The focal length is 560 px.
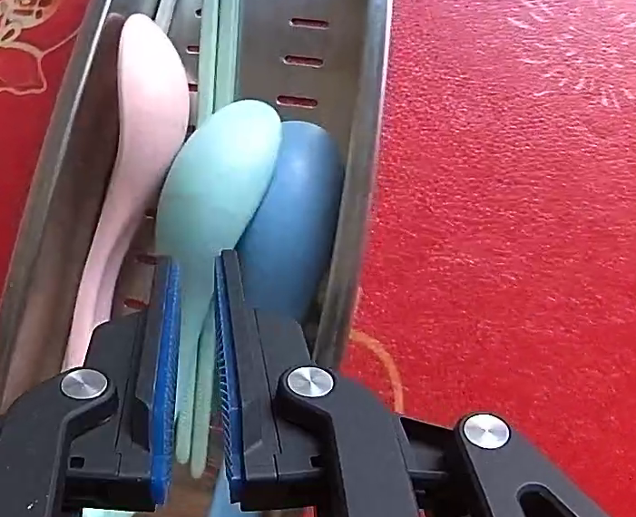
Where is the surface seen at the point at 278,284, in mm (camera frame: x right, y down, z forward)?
(-11, 7, 163)

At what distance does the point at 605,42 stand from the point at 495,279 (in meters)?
0.103

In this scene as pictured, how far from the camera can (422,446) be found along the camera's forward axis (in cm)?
8.3

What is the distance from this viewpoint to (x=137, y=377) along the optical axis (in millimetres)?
85

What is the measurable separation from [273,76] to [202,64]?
2.6 centimetres

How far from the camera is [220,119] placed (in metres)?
0.166

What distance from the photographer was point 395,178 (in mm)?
185

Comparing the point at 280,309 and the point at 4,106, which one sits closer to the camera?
the point at 280,309

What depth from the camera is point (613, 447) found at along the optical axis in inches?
6.67

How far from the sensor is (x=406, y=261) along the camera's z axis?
0.181 meters

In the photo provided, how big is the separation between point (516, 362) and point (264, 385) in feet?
0.380

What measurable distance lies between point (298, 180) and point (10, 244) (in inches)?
4.38

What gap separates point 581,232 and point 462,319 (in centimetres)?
5.2

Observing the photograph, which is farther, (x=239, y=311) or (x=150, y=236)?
(x=150, y=236)

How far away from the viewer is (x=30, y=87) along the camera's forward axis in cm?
19.5

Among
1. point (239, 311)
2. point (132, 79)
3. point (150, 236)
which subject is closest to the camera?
point (239, 311)

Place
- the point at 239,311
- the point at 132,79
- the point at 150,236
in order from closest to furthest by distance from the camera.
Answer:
the point at 239,311 → the point at 132,79 → the point at 150,236

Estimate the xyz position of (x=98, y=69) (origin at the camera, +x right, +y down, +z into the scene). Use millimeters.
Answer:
(-67, -58, 156)

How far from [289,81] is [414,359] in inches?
4.08

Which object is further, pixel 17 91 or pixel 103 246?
pixel 17 91

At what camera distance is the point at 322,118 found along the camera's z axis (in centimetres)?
18.7

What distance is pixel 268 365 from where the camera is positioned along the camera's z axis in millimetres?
92

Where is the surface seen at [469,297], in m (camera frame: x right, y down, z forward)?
(0.050, 0.014, 0.179)
